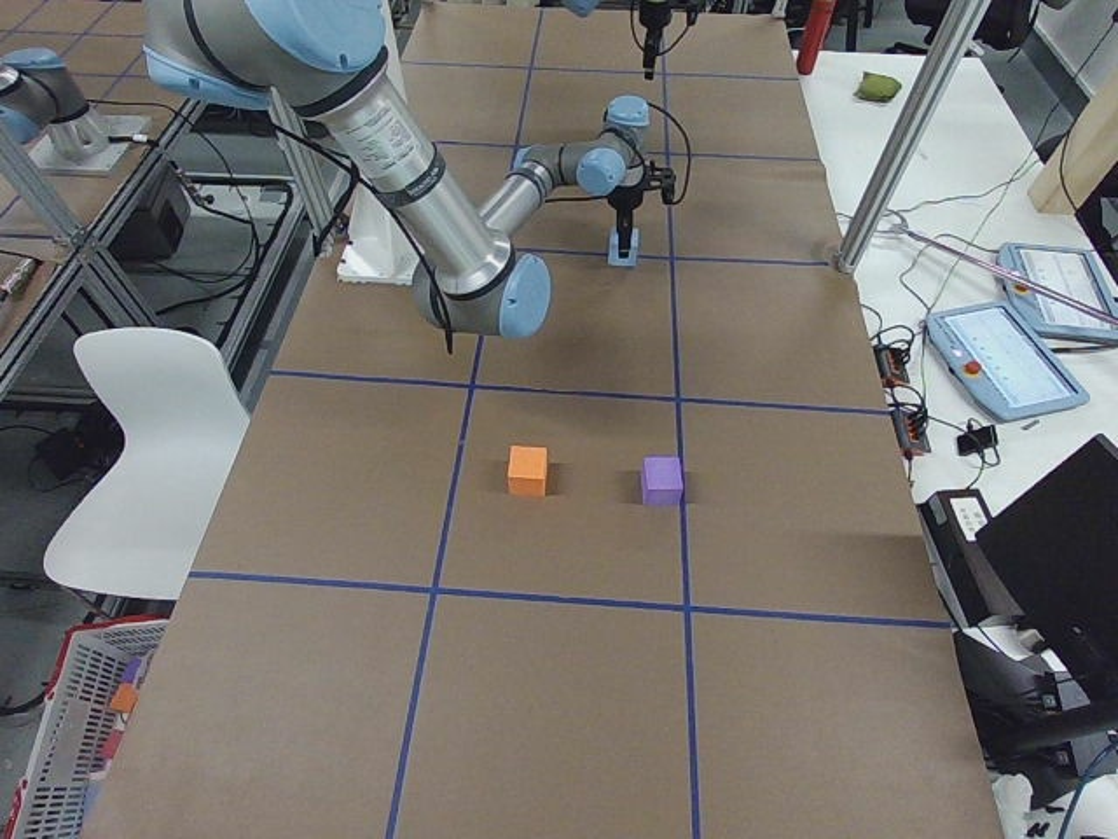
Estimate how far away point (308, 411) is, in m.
1.21
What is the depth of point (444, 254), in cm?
81.4
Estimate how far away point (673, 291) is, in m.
1.40
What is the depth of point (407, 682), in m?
0.94
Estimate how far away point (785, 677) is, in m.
0.94
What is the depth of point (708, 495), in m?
1.12
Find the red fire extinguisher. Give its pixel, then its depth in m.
(816, 25), 2.008 m
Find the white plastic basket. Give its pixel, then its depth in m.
(103, 663), 1.664 m
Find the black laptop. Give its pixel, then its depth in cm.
(1054, 549), 87.6 cm
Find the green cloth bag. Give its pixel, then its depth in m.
(874, 86), 2.018 m
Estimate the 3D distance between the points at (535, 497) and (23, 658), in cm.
151.9
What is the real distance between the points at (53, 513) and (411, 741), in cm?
161.5
